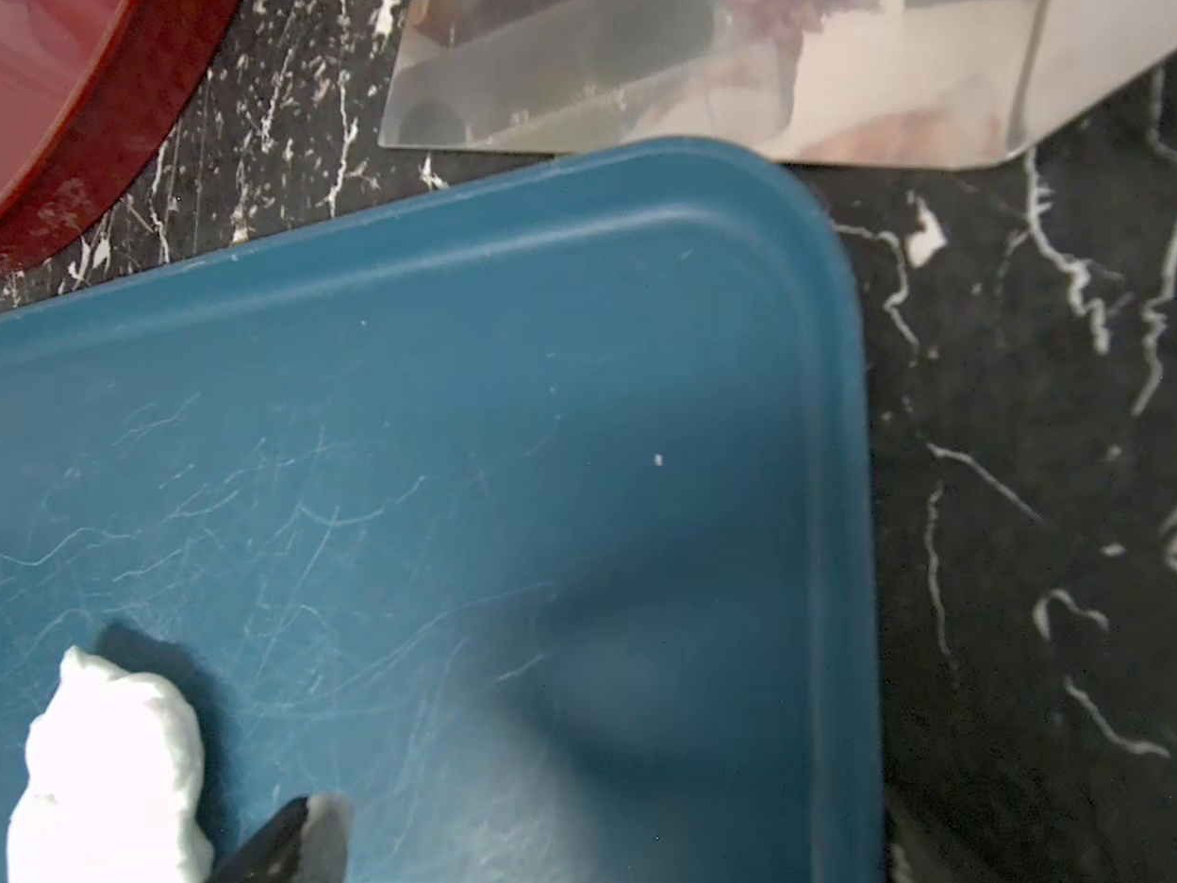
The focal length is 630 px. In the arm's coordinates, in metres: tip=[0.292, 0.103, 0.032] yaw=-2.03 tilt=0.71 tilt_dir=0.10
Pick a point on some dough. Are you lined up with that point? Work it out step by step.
Dough: pixel (109, 853)
Where the gripper would land if lowered vertically: (648, 786)
Error right in the picture: about -0.136 m
Error up in the picture: about -0.032 m
Picture right, in the arm's axes = (cos(yaw), sin(yaw)) = (cos(-2.03), sin(-2.03)) = (-0.443, -0.896)
Picture up, in the arm's axes = (-sin(yaw), cos(yaw)) = (0.896, -0.443)
Move = error right * picture right + error up * picture up = -0.136 * (-0.443, -0.896) + (-0.032) * (0.896, -0.443) = (0.032, 0.136) m
Target = tip + move = (0.292, 0.103) + (0.032, 0.136) = (0.324, 0.239) m
Length of the move = sqrt(0.032^2 + 0.136^2) = 0.140 m
Lined up (within 0.02 m)? 0.140 >= 0.02, so no
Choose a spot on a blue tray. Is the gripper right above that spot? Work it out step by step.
Blue tray: pixel (430, 472)
Where the gripper would land if lowered vertically: (648, 786)
Error right in the picture: about -0.050 m
Error up in the picture: about 0.053 m
Picture right, in the arm's axes = (cos(yaw), sin(yaw)) = (cos(-2.03), sin(-2.03)) = (-0.443, -0.896)
Picture up, in the arm's axes = (-sin(yaw), cos(yaw)) = (0.896, -0.443)
Move = error right * picture right + error up * picture up = -0.050 * (-0.443, -0.896) + 0.053 * (0.896, -0.443) = (0.070, 0.021) m
Target = tip + move = (0.292, 0.103) + (0.070, 0.021) = (0.362, 0.124) m
Length of the move = sqrt(0.070^2 + 0.021^2) = 0.073 m
Lined up (within 0.02 m)? 0.073 >= 0.02, so no
